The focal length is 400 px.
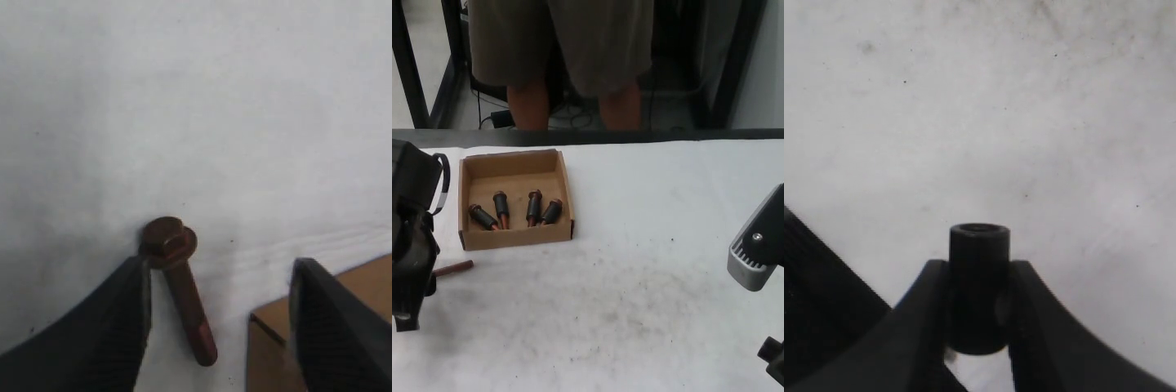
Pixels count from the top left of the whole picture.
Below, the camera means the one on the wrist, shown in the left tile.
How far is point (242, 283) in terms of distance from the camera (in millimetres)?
178

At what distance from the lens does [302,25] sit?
15.5cm

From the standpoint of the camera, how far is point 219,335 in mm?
179

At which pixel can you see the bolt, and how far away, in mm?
(182,289), 149 mm

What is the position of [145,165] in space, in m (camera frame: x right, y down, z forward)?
(-0.017, -0.010, 0.137)

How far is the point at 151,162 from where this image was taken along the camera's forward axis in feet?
0.45

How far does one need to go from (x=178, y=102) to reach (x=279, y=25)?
0.05m

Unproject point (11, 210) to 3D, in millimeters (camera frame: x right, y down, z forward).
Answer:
(-53, 4, 120)

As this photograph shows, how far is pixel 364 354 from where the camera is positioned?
0.230ft

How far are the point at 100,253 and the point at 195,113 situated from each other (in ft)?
0.19

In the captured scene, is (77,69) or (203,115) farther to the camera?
(203,115)

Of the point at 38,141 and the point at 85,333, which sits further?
the point at 38,141

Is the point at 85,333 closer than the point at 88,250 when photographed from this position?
Yes

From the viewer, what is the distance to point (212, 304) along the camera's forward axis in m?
0.17

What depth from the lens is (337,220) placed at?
20.0 centimetres

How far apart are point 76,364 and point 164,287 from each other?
89mm

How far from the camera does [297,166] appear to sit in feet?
0.58

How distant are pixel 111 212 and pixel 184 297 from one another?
4.2 centimetres
